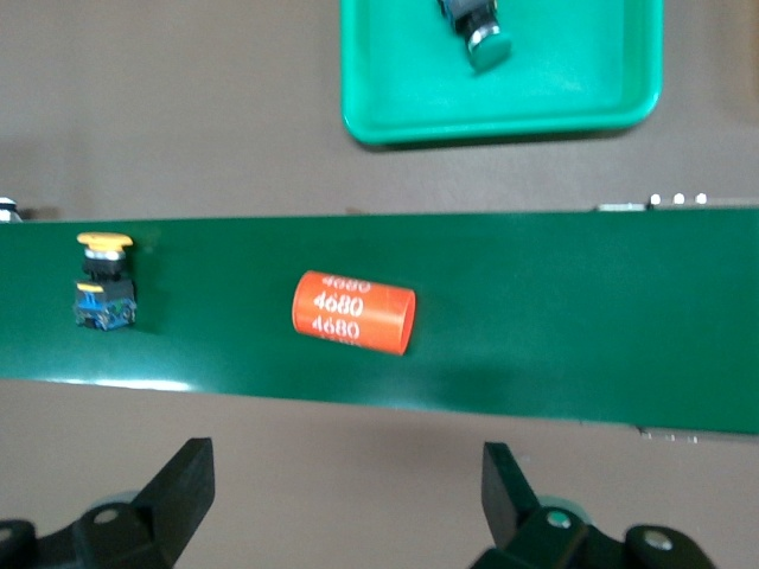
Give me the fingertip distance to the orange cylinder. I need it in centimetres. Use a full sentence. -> The gap from the gripper tips to the orange cylinder is around 16.4 centimetres.
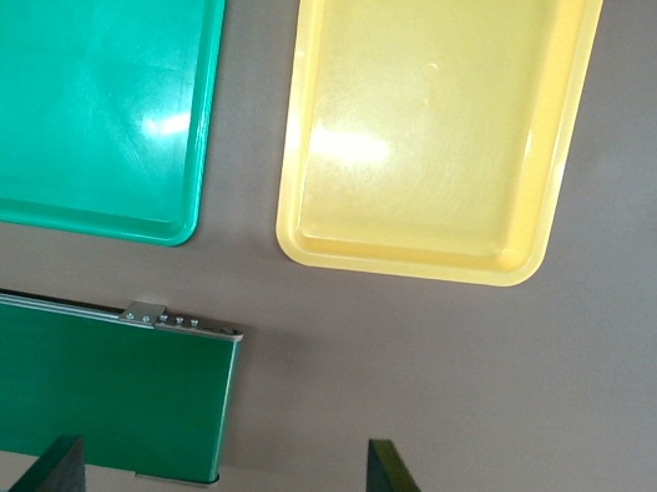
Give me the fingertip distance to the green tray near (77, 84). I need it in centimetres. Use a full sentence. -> The gap from the gripper tips to the green tray near (77, 84) is around 42.7 centimetres.
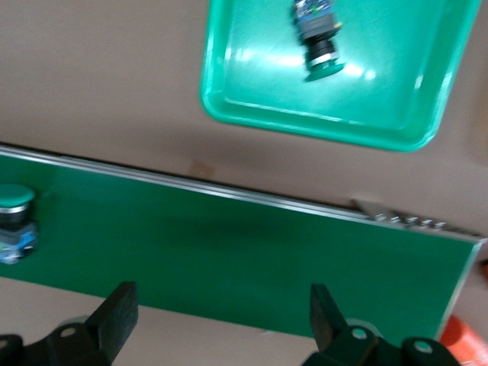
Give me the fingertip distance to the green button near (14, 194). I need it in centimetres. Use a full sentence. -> The gap from the gripper tips to the green button near (14, 194) is around 26.2 centimetres.
